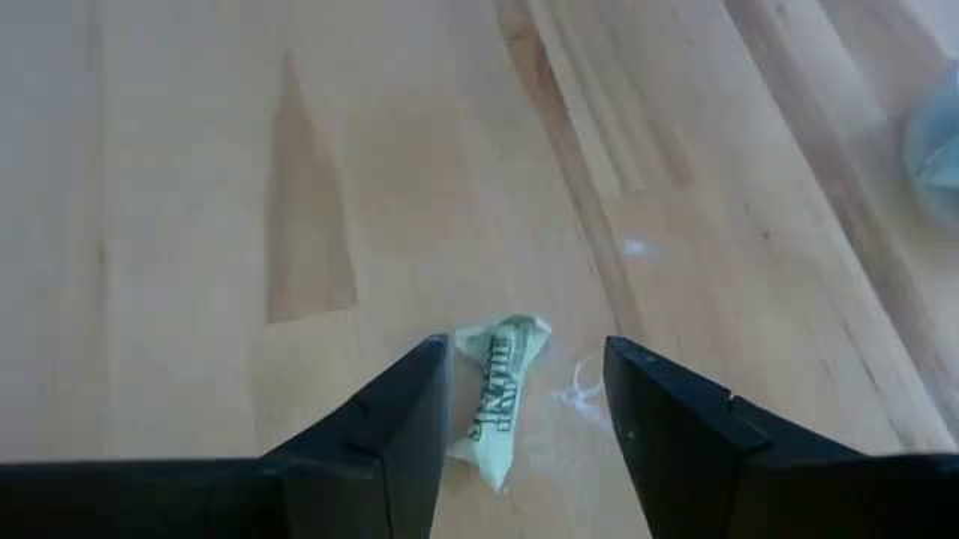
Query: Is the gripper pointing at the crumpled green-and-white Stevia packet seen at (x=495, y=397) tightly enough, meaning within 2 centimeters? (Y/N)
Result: N
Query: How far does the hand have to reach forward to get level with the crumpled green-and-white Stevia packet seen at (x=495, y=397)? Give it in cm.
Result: 3.4 centimeters or so.
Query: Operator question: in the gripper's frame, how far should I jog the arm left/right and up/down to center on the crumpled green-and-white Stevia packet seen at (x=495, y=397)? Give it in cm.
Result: Move 0.7 centimeters left and 3.6 centimeters down.
